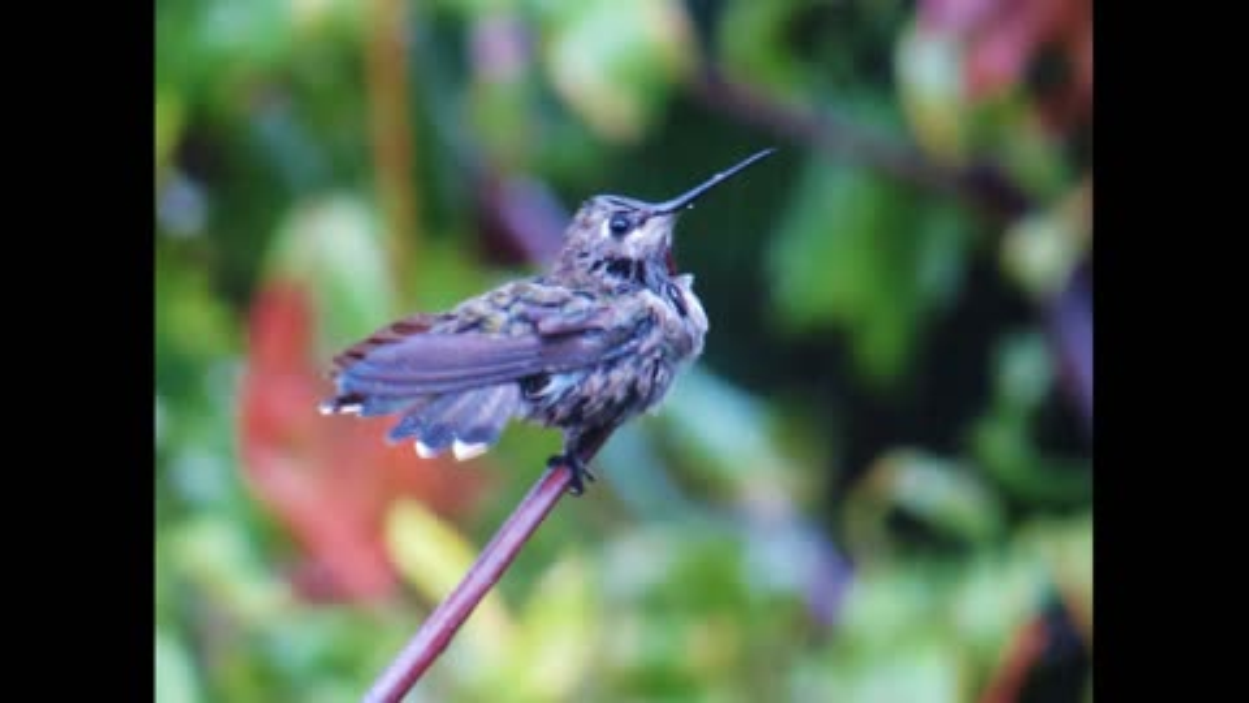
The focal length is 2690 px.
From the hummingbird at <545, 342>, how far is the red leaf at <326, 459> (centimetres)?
Approximately 16.1 centimeters.

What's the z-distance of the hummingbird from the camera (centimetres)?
Approximately 39.1 centimeters.

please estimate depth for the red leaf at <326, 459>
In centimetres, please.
Approximately 54.3 centimeters.

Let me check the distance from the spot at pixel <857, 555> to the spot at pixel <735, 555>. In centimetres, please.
Approximately 3.0 centimeters.

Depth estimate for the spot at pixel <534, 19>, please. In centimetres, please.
Approximately 55.4 centimeters.

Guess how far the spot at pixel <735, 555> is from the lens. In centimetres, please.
Approximately 57.3 centimeters.

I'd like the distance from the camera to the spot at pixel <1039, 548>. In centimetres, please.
Approximately 57.8 centimeters.

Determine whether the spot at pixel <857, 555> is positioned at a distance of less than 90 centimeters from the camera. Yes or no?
Yes.

